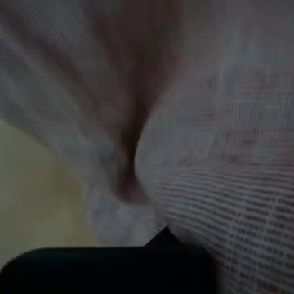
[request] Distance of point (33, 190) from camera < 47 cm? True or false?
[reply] true
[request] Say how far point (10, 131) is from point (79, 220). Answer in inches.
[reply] 6.1
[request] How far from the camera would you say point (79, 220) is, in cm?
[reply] 25.4
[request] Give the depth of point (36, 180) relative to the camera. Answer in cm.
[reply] 29.2
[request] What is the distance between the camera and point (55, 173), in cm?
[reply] 28.7
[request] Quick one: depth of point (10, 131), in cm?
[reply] 33.9
